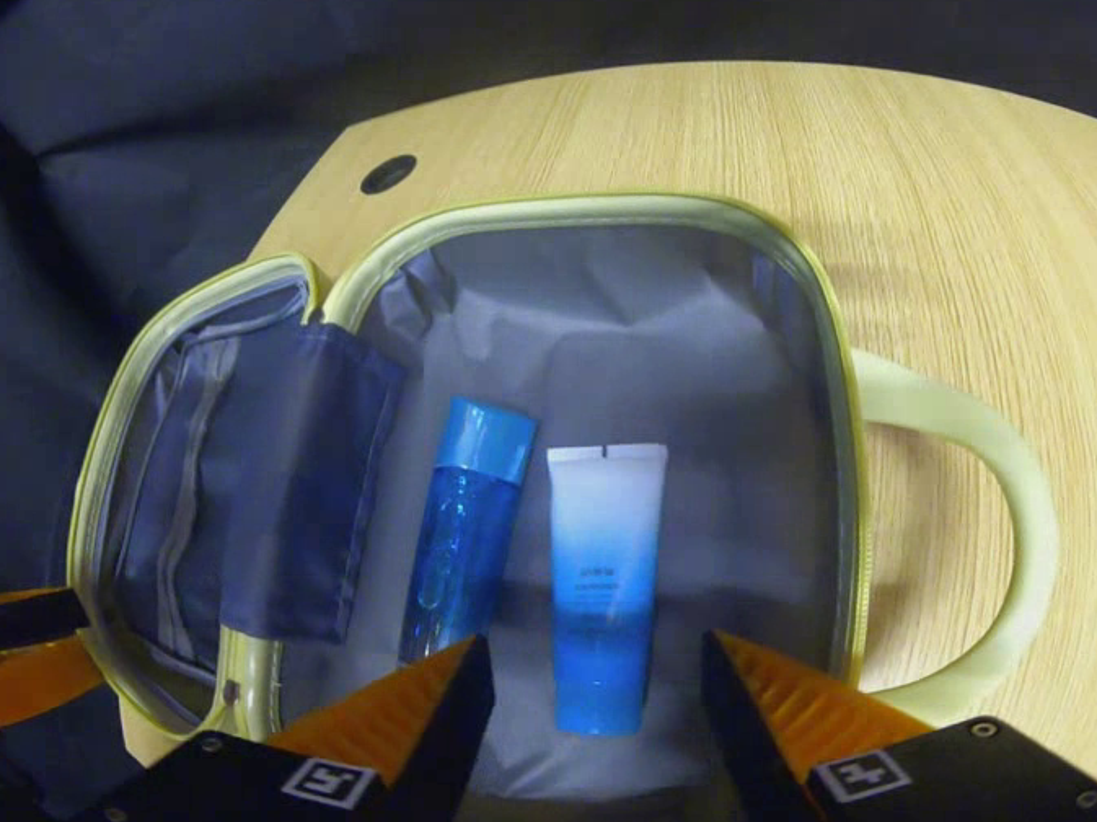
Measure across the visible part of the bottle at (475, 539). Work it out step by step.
Actual span ≈ 3.7 cm
Endpoints: (421, 526), (507, 547)
Span in pixels = sqrt((507 - 421)^2 + (547 - 526)^2) = 89 px
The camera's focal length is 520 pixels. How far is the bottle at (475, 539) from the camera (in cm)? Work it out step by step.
Distance from the camera = focal length * actual span / span in pixels = 520 * 3.7 / 89 = 21.6 cm
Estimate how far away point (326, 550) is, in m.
0.200
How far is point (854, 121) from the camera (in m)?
0.268
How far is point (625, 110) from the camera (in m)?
0.327
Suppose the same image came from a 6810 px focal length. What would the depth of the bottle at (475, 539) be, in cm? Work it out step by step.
Distance from the camera = focal length * actual span / span in pixels = 6810 * 3.7 / 89 = 283.1 cm
